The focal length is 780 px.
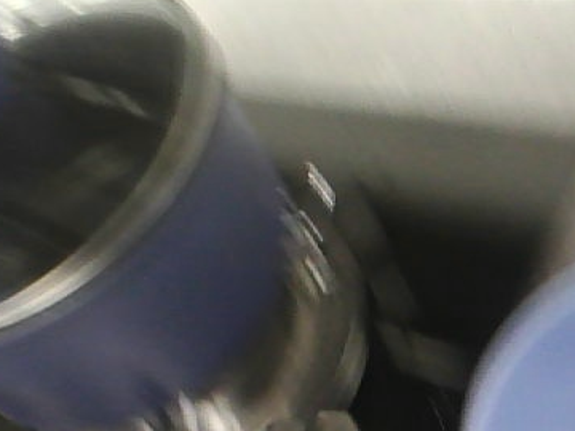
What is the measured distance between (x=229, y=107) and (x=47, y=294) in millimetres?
100

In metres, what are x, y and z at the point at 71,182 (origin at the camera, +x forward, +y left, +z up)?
(0.265, 0.072, 0.011)

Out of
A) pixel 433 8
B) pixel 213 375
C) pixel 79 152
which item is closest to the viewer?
pixel 79 152

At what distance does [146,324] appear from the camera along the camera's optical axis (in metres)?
0.267

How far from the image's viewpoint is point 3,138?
28.2 centimetres

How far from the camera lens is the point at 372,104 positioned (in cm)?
46.7

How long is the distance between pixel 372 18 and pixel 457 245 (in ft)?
0.658

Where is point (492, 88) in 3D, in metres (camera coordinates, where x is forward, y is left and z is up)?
(0.437, -0.114, 0.070)

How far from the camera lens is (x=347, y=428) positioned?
0.347 ft

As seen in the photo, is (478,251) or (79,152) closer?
(79,152)

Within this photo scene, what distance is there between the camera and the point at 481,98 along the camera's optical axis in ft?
1.429

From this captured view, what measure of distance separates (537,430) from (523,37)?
26.3 centimetres

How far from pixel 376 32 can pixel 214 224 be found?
27.4cm

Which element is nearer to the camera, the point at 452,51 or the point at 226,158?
the point at 226,158

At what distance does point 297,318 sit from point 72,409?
0.400 feet

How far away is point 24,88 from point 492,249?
8.54 inches

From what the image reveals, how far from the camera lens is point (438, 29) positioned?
484 mm

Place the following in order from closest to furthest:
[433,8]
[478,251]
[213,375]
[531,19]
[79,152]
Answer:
[79,152], [213,375], [478,251], [531,19], [433,8]

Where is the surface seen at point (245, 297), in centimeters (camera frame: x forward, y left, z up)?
(29.6, 1.6, -3.1)

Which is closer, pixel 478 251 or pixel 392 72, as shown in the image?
pixel 478 251

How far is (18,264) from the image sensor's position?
25.1 centimetres

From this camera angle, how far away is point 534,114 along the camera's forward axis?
41.4 cm

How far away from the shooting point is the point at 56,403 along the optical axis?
0.282 meters
